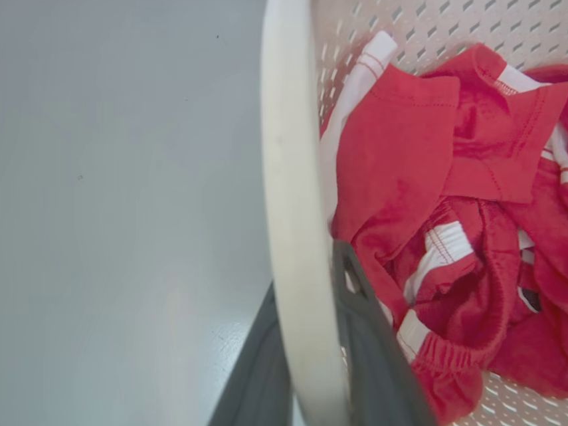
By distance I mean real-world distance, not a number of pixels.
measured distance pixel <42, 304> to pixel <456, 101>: 235 mm
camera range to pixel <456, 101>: 165 mm
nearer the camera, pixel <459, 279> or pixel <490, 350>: pixel <490, 350>
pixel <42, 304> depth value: 177 mm
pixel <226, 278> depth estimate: 186 mm
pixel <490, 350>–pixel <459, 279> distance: 40 mm
